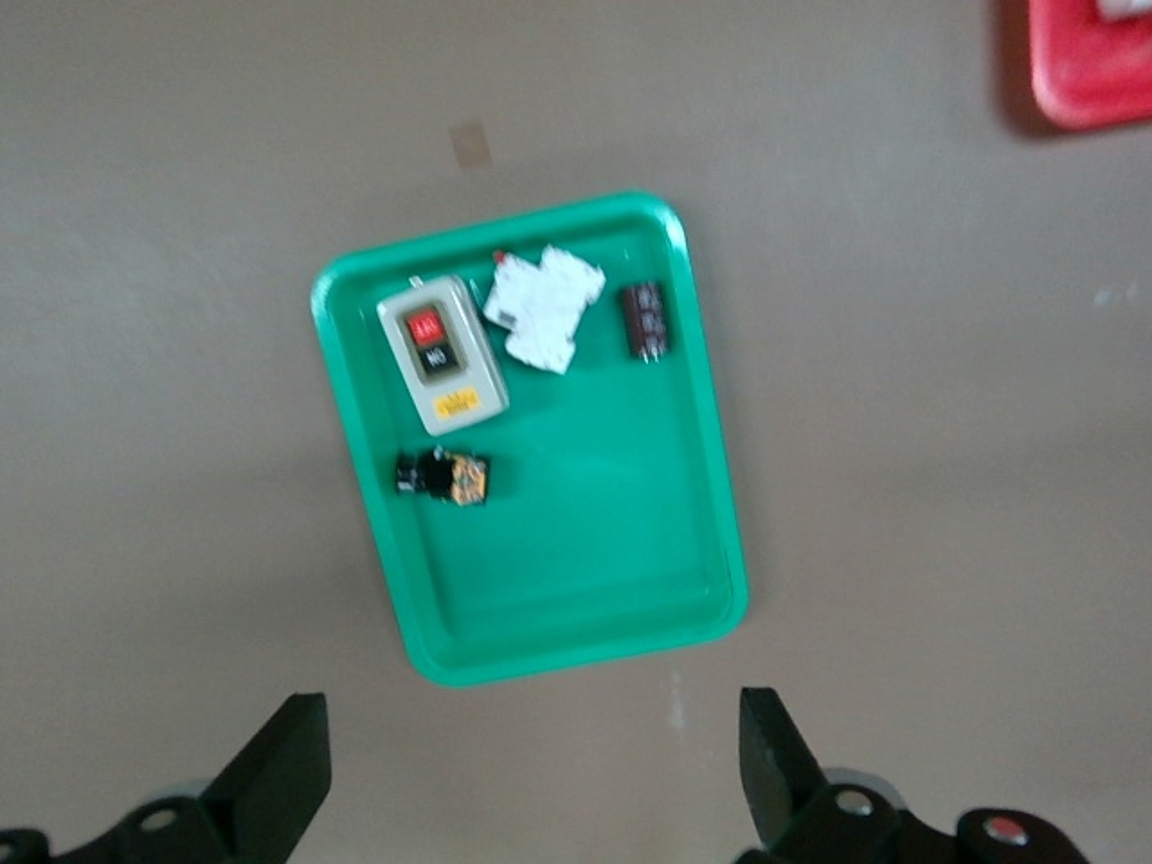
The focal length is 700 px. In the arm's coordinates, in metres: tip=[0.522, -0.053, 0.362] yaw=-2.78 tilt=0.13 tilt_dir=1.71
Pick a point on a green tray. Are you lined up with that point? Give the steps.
Green tray: pixel (540, 614)
Where the gripper would land: (581, 421)
Error right in the picture ~ -0.035 m
Error up in the picture ~ -0.156 m
Picture right, in the arm's axes = (cos(yaw), sin(yaw)) = (cos(-2.78), sin(-2.78)) = (-0.935, -0.354)
Picture up, in the arm's axes = (-sin(yaw), cos(yaw)) = (0.354, -0.935)
Move = error right * picture right + error up * picture up = -0.035 * (-0.935, -0.354) + (-0.156) * (0.354, -0.935) = (-0.022, 0.158) m
Target = tip + move = (0.522, -0.053) + (-0.022, 0.158) = (0.500, 0.105) m
Distance to move = sqrt((-0.022)**2 + 0.158**2) = 0.160 m
Lined up (within 0.02 m)? 0.160 >= 0.02, so no
